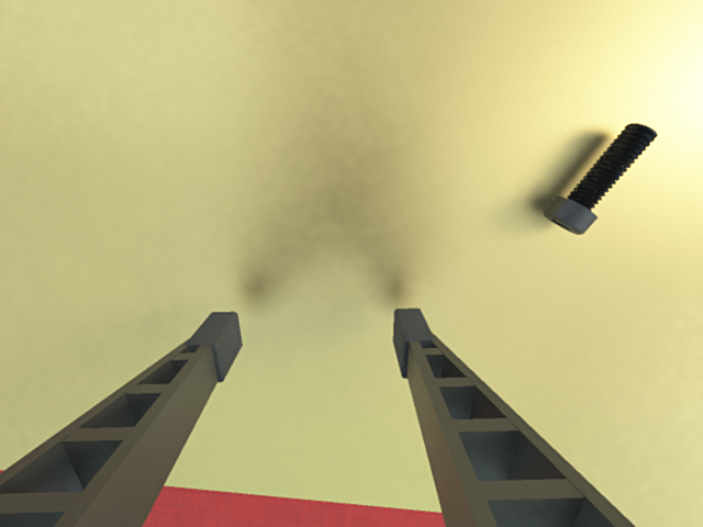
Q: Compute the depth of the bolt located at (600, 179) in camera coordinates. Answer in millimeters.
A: 84 millimeters
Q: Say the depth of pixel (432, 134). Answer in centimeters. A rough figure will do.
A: 9 centimeters
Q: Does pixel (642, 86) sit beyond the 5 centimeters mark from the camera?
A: Yes
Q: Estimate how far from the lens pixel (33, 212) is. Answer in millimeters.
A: 98 millimeters
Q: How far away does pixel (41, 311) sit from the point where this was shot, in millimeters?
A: 111 millimeters
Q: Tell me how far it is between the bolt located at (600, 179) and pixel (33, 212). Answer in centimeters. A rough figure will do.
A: 17 centimeters
